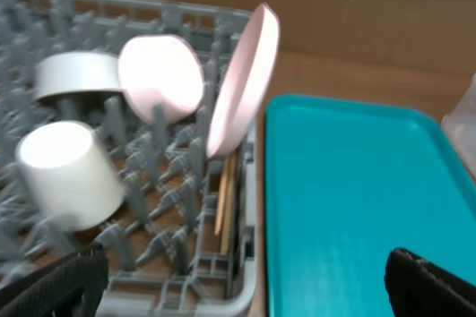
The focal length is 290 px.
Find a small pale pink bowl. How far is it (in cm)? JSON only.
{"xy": [160, 73], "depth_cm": 33.1}
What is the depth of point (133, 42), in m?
0.34
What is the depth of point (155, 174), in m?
0.34
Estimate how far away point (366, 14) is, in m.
0.58
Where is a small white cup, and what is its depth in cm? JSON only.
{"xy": [63, 160], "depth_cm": 23.9}
